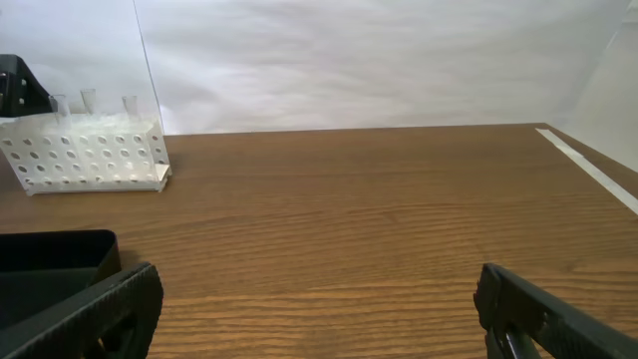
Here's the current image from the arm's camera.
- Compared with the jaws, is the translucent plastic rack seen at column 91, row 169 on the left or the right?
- left
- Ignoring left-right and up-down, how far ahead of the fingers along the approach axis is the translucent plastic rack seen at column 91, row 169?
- 10.7in
